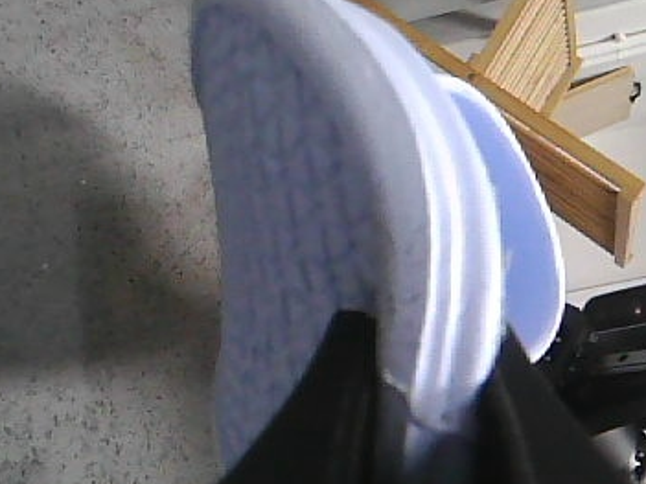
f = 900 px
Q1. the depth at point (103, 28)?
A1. 43.8 centimetres

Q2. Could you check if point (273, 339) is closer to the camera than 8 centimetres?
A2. no

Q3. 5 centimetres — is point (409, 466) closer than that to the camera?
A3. no

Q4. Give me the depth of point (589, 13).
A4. 128.3 centimetres

